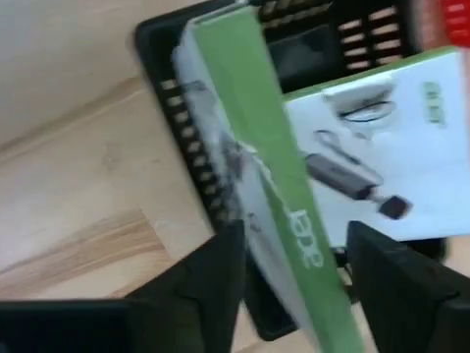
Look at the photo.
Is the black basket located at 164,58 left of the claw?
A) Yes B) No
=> A
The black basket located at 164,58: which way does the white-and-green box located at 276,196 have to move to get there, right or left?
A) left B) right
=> A
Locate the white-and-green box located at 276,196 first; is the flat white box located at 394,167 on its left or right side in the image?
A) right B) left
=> A
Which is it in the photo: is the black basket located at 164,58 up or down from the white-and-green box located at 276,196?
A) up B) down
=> A
